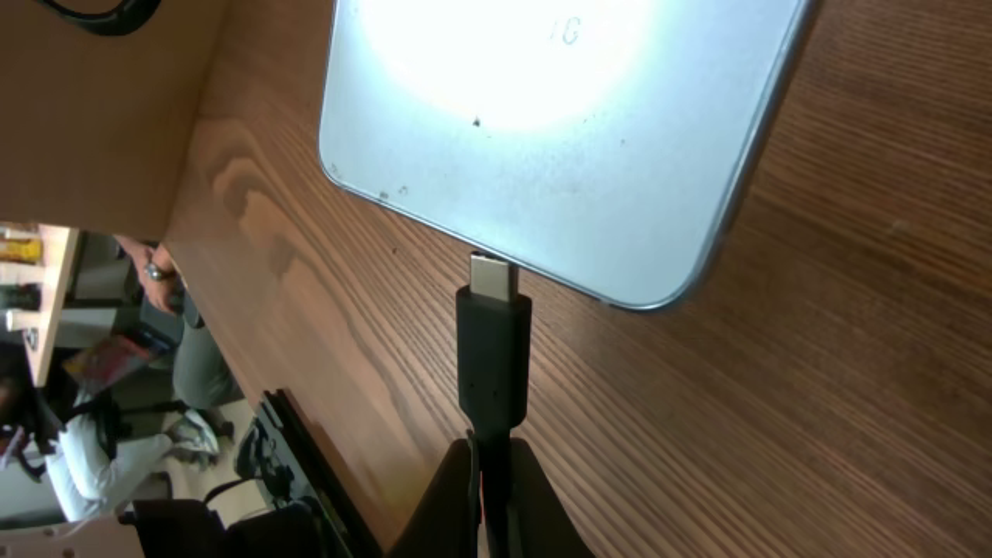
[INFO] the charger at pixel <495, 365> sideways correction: 0.1 cm to the right
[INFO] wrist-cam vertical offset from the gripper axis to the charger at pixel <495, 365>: 2.1 cm up
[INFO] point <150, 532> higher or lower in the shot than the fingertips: lower
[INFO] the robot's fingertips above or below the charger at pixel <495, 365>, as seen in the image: below
